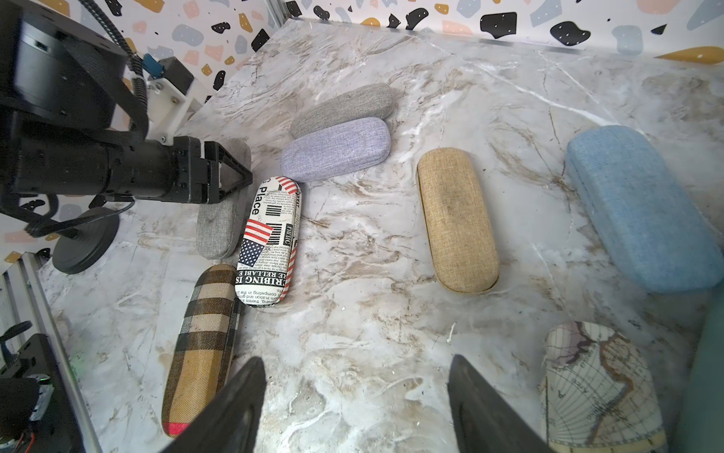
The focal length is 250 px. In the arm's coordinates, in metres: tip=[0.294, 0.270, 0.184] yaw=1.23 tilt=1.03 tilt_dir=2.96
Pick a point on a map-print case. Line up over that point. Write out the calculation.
Map-print case: at (595, 388)
Where the gripper would land: (404, 383)
Error right in the picture ≈ 0.130 m
Error up in the picture ≈ -0.003 m
Picture right, in the arm's axes = (cos(yaw), sin(yaw)) = (cos(1.23), sin(1.23)) = (0.334, 0.942)
Picture up, in the arm's axes = (-sin(yaw), cos(yaw)) = (-0.942, 0.334)
Move = error right × picture right + error up × picture up = 0.130 × (0.334, 0.942) + (-0.003) × (-0.942, 0.334) = (0.046, 0.121) m
Goal = tip + move = (0.294, 0.270) + (0.046, 0.121) = (0.340, 0.391) m
Length of the move = √(0.046² + 0.121²) = 0.129 m
Already lined up (within 0.02 m)? 0.129 ≥ 0.02, so no
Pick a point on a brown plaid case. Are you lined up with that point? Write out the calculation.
Brown plaid case: at (203, 341)
Where the gripper would land: (404, 383)
Error right in the picture ≈ -0.197 m
Error up in the picture ≈ 0.033 m
Picture right, in the arm's axes = (cos(yaw), sin(yaw)) = (cos(1.23), sin(1.23)) = (0.334, 0.942)
Picture up, in the arm's axes = (-sin(yaw), cos(yaw)) = (-0.942, 0.334)
Move = error right × picture right + error up × picture up = -0.197 × (0.334, 0.942) + 0.033 × (-0.942, 0.334) = (-0.097, -0.175) m
Goal = tip + move = (0.294, 0.270) + (-0.097, -0.175) = (0.197, 0.095) m
Length of the move = √((-0.097)² + (-0.175)²) = 0.200 m
Lined up (within 0.02 m)? 0.200 ≥ 0.02, so no
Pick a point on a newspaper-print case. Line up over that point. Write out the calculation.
Newspaper-print case: at (270, 243)
Where the gripper would land: (404, 383)
Error right in the picture ≈ -0.145 m
Error up in the picture ≈ 0.135 m
Picture right, in the arm's axes = (cos(yaw), sin(yaw)) = (cos(1.23), sin(1.23)) = (0.334, 0.942)
Picture up, in the arm's axes = (-sin(yaw), cos(yaw)) = (-0.942, 0.334)
Move = error right × picture right + error up × picture up = -0.145 × (0.334, 0.942) + 0.135 × (-0.942, 0.334) = (-0.176, -0.091) m
Goal = tip + move = (0.294, 0.270) + (-0.176, -0.091) = (0.118, 0.179) m
Length of the move = √((-0.176)² + (-0.091)²) = 0.198 m
Already lined up (within 0.02 m)? 0.198 ≥ 0.02, so no
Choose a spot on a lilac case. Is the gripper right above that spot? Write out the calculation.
Lilac case: at (337, 149)
Where the gripper would land: (404, 383)
Error right in the picture ≈ -0.063 m
Error up in the picture ≈ 0.252 m
Picture right, in the arm's axes = (cos(yaw), sin(yaw)) = (cos(1.23), sin(1.23)) = (0.334, 0.942)
Picture up, in the arm's axes = (-sin(yaw), cos(yaw)) = (-0.942, 0.334)
Move = error right × picture right + error up × picture up = -0.063 × (0.334, 0.942) + 0.252 × (-0.942, 0.334) = (-0.258, 0.025) m
Goal = tip + move = (0.294, 0.270) + (-0.258, 0.025) = (0.036, 0.295) m
Length of the move = √((-0.258)² + 0.025²) = 0.259 m
Lined up (within 0.02 m)? 0.259 ≥ 0.02, so no
